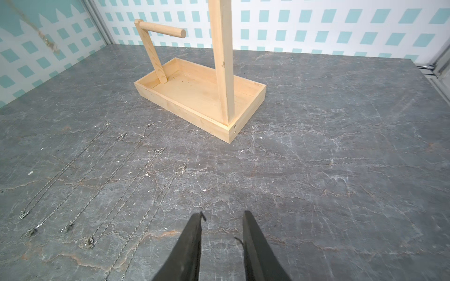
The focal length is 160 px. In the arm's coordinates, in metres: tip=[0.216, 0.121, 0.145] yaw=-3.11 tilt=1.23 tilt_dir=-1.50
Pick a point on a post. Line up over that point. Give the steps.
Post: pixel (225, 39)
Spot straight below the gripper: (232, 262)
Error right in the image ≈ 0.006 m (measured parallel to the ground, though from here the point appears left of the landing spot)
Error up in the image ≈ 0.190 m
Image right, in the arm's axes = (cos(yaw), sin(yaw)) = (cos(-3.11), sin(-3.11)) = (-1.000, -0.032)
Image up, in the arm's axes = (-sin(yaw), cos(yaw)) = (0.032, -1.000)
Move = error right * image right + error up * image up = 0.006 * (-1.000, -0.032) + 0.190 * (0.032, -1.000) = (0.000, -0.190) m
Goal = tip + move = (0.216, 0.121) + (0.000, -0.190) = (0.216, -0.069) m
Length of the move = sqrt(0.000^2 + (-0.190)^2) = 0.190 m
Already lined up (within 0.02 m)? 0.190 >= 0.02, so no
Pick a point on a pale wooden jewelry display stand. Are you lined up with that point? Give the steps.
Pale wooden jewelry display stand: pixel (204, 106)
Spot straight below the gripper: (232, 262)
Error right in the image ≈ -0.059 m
Error up in the image ≈ 0.284 m
Image right, in the arm's axes = (cos(yaw), sin(yaw)) = (cos(-3.11), sin(-3.11)) = (-1.000, -0.032)
Image up, in the arm's axes = (-sin(yaw), cos(yaw)) = (0.032, -1.000)
Move = error right * image right + error up * image up = -0.059 * (-1.000, -0.032) + 0.284 * (0.032, -1.000) = (0.068, -0.282) m
Goal = tip + move = (0.216, 0.121) + (0.068, -0.282) = (0.284, -0.161) m
Length of the move = sqrt(0.068^2 + (-0.282)^2) = 0.290 m
Lined up (within 0.02 m)? 0.290 >= 0.02, so no
